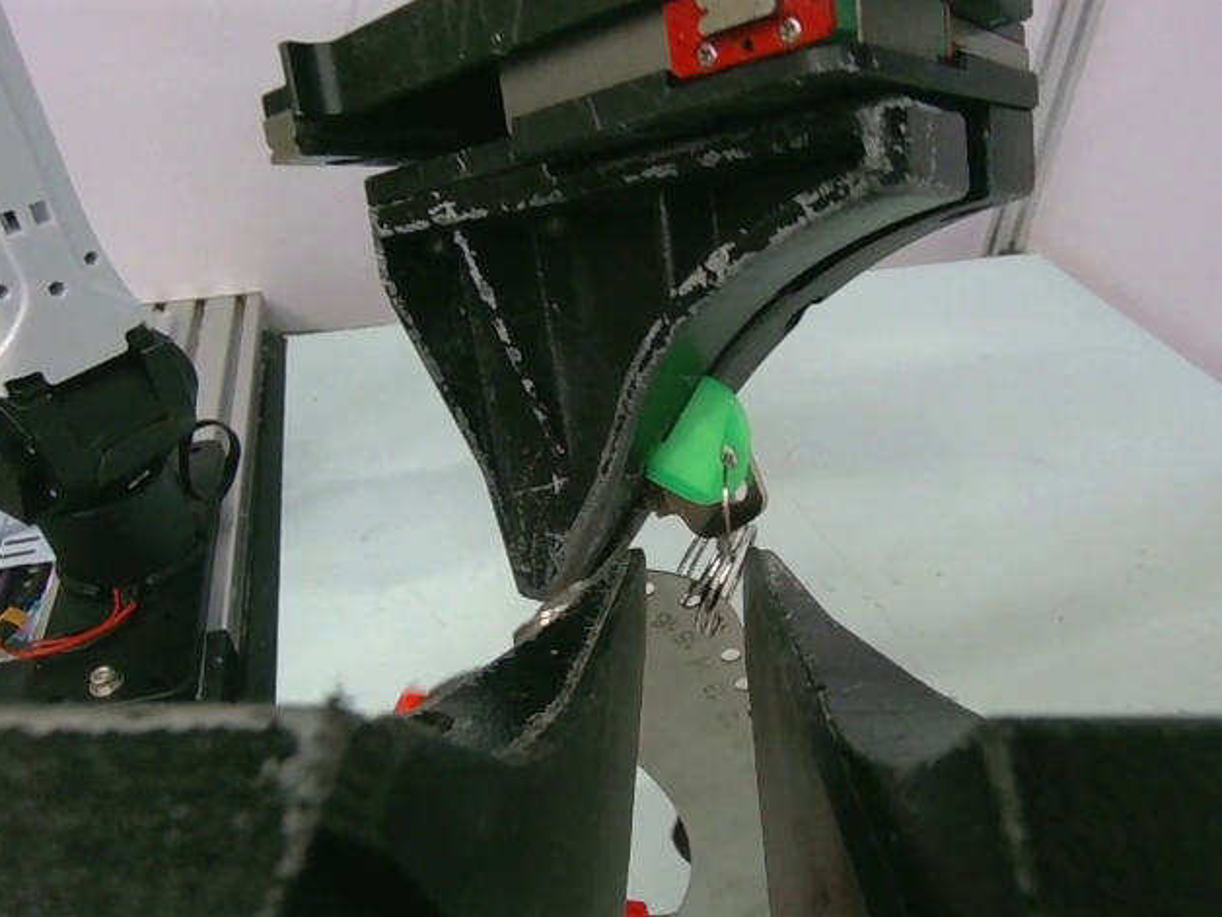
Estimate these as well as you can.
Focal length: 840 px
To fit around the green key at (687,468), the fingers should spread 0.014m.
